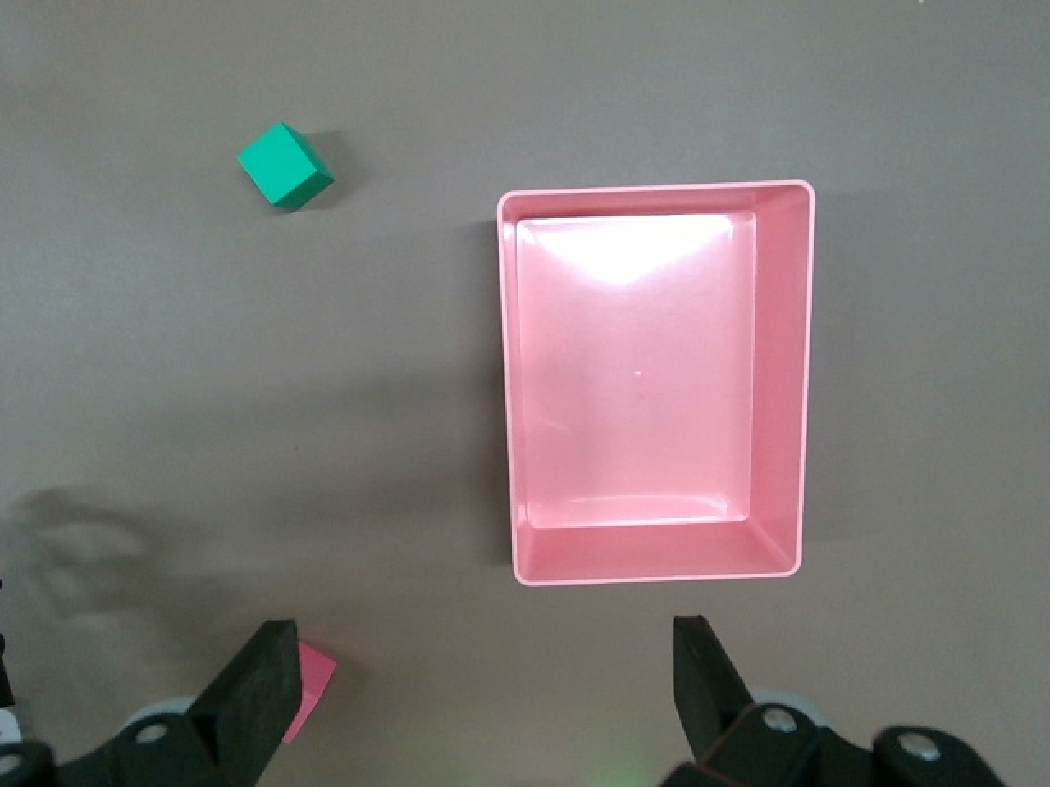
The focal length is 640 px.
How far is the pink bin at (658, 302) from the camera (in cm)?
54.2
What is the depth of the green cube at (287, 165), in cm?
53.8
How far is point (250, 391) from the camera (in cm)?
60.9
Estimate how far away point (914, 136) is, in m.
0.556
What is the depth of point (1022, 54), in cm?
54.2
